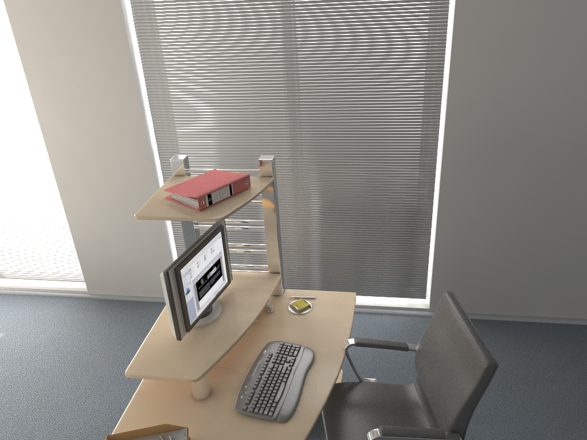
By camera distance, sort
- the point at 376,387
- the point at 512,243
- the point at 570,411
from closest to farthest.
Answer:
the point at 376,387 < the point at 570,411 < the point at 512,243

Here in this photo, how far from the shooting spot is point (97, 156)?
12.1ft

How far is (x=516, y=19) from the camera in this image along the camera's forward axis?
9.36 feet

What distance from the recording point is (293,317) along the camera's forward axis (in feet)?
9.01

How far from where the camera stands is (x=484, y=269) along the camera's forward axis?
11.8 feet

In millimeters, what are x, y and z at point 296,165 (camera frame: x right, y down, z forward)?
(22, -377, 3541)

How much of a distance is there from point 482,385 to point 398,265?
1838mm

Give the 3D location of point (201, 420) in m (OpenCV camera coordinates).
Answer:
(-0.39, 0.85, 2.16)

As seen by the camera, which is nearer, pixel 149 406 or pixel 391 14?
pixel 149 406

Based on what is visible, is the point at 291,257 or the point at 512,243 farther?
the point at 291,257

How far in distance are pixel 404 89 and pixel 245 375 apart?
6.48 ft

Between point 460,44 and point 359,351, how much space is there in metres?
2.08

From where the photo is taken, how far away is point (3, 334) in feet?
12.8

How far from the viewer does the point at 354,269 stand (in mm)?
3858

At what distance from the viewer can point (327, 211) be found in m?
3.67

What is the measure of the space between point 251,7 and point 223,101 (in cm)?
62

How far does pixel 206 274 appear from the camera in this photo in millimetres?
2437

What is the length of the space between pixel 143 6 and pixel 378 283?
99.4 inches

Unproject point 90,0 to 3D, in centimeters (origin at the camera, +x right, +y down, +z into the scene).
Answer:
(-127, -137, 317)

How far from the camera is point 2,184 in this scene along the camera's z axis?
13.2ft

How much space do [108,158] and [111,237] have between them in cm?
67

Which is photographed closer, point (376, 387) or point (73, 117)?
point (376, 387)

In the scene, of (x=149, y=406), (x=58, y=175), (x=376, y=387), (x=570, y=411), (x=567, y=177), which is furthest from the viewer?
(x=58, y=175)
